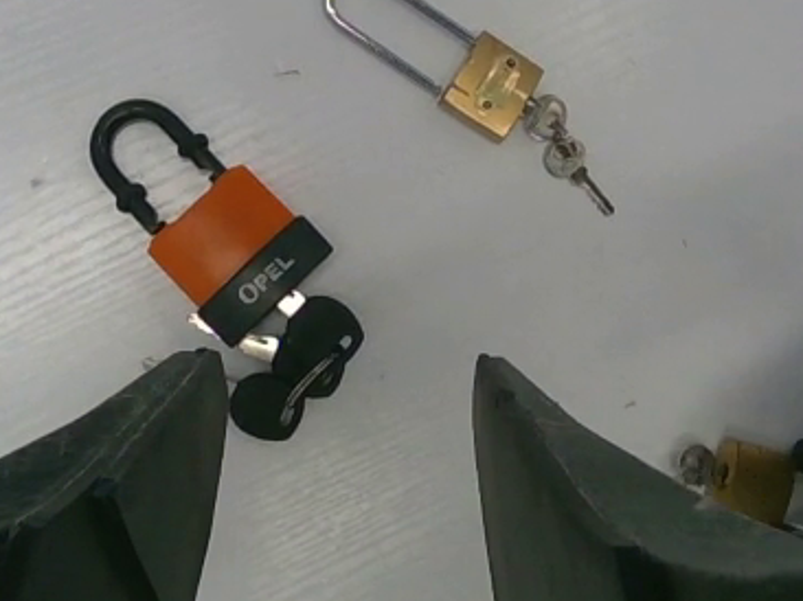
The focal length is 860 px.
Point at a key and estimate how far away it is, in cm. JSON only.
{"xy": [564, 156], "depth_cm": 30.5}
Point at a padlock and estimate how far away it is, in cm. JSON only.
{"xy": [238, 248], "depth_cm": 26.7}
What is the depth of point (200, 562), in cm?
13.3
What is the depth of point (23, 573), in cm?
6.7
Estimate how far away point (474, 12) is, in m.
0.302
